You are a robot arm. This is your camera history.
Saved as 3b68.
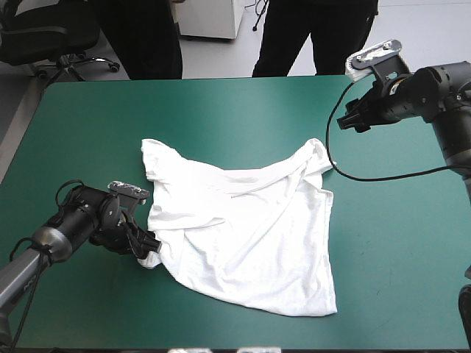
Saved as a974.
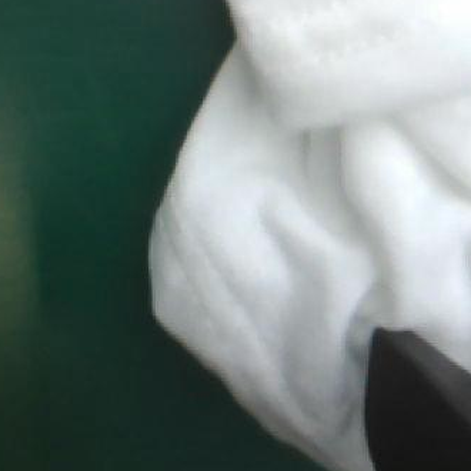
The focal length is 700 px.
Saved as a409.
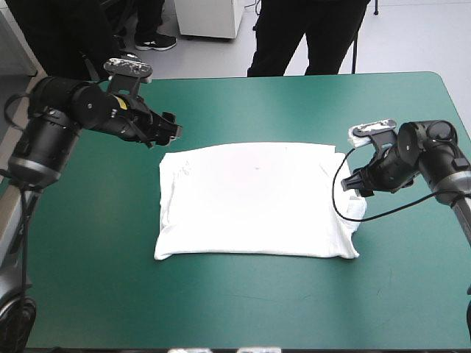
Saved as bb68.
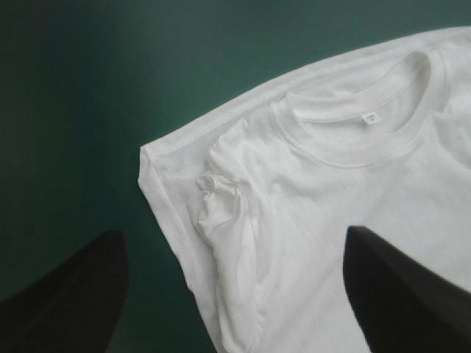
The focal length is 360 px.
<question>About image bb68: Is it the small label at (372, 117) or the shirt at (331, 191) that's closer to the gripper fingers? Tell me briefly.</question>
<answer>My pick is the shirt.</answer>
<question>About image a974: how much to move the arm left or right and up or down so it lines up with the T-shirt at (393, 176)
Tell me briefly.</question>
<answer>That's 0.036 m right and 0.035 m up.</answer>
